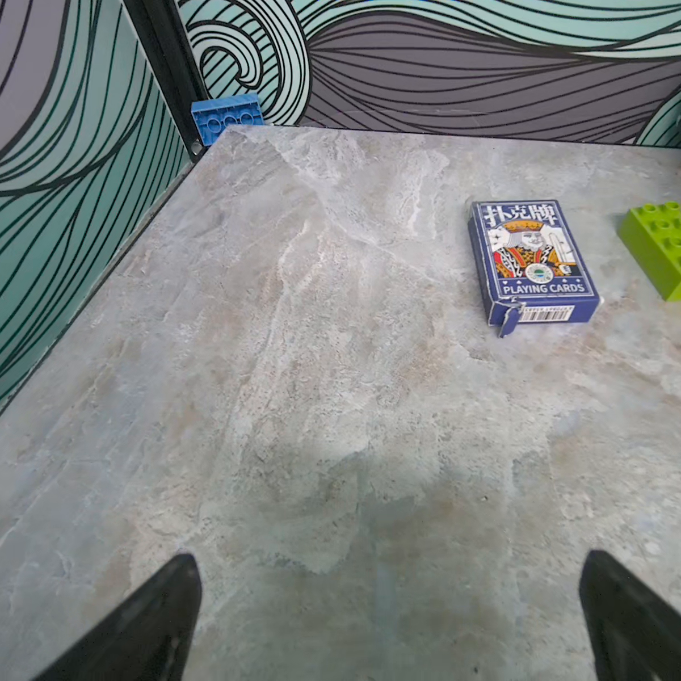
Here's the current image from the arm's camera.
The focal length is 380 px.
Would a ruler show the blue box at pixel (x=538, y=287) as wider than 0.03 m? Yes
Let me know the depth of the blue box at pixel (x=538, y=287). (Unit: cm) 22.3
